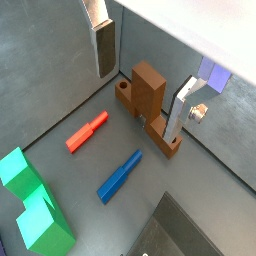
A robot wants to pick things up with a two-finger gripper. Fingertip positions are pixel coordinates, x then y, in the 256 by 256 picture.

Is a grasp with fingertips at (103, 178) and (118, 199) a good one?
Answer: Yes

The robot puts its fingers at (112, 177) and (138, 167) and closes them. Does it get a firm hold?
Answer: No

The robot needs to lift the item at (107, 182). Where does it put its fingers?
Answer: [[116, 159], [135, 185]]

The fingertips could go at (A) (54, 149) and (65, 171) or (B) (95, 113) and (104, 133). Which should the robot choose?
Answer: B

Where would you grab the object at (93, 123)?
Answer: [[82, 125], [95, 142]]

